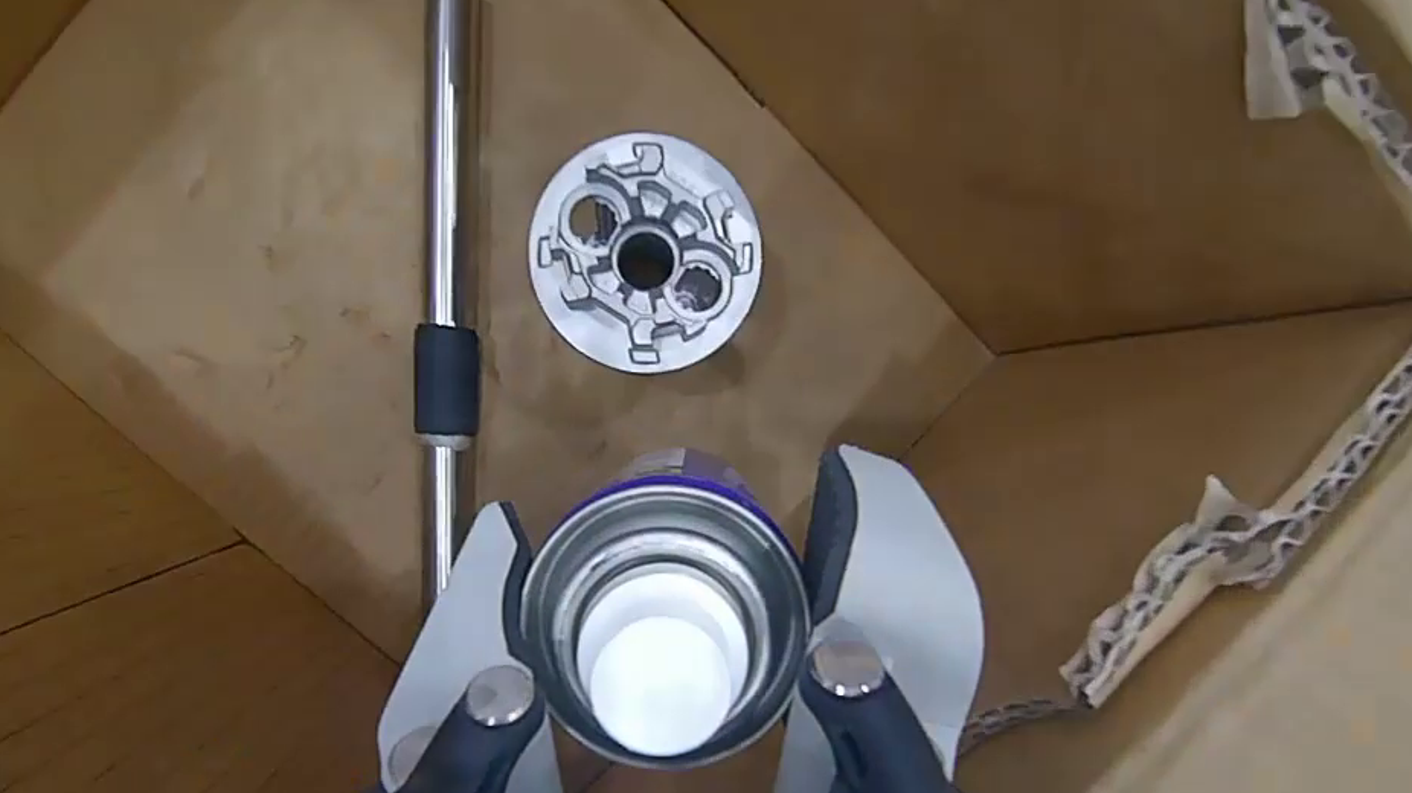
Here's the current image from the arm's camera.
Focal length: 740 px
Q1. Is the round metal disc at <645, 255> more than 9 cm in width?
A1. no

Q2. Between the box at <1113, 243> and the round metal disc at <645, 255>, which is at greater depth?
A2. the round metal disc

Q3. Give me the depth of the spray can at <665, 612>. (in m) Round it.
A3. 0.10 m

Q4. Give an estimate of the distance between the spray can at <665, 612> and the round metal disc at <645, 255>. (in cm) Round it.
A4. 12 cm

